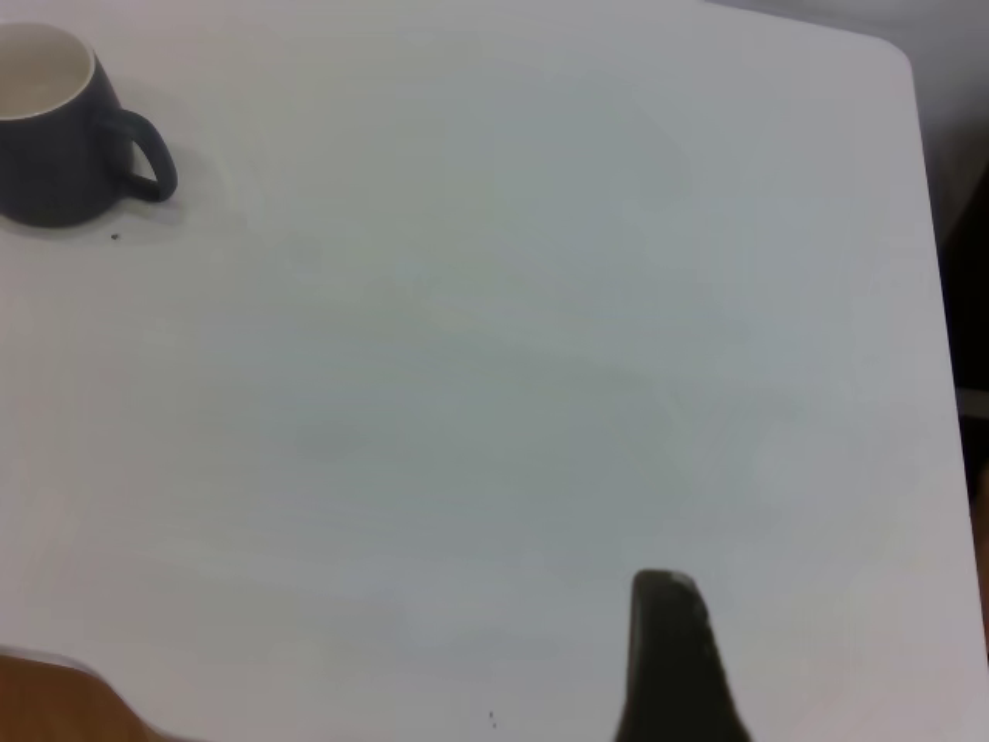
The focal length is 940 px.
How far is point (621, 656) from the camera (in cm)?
47.2
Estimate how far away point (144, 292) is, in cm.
55.1
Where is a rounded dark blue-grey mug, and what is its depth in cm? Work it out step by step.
Pixel: (70, 138)
Endpoints: (88, 47), (88, 218)
Size in pixels = 218 - 47 = 171 px
Physical size ≈ 9.9 cm
Depth = focal length * physical size / size in pixels = 940 * 9.9 / 171 = 54.4 cm
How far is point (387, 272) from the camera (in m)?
0.58
